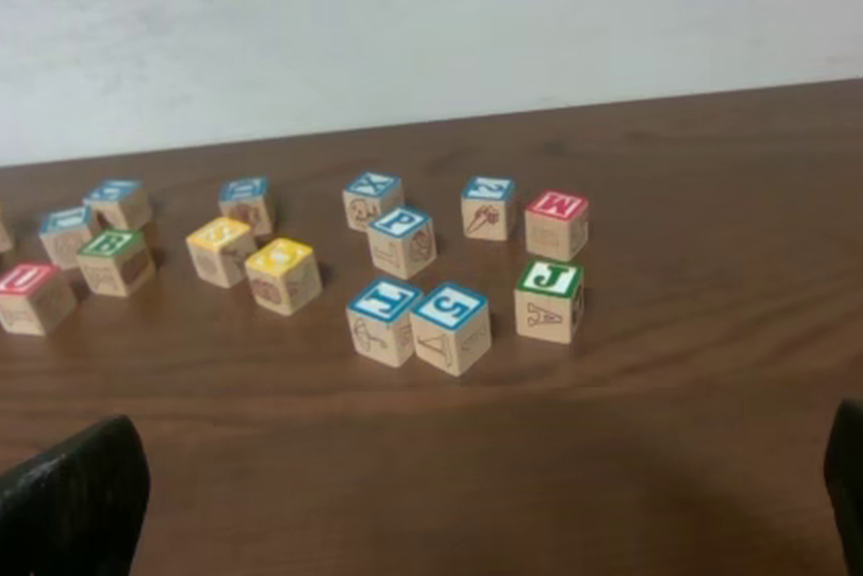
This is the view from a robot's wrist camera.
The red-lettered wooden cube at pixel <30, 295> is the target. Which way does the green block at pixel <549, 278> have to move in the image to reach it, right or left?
left
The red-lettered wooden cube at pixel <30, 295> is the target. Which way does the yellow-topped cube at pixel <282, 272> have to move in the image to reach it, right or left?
left
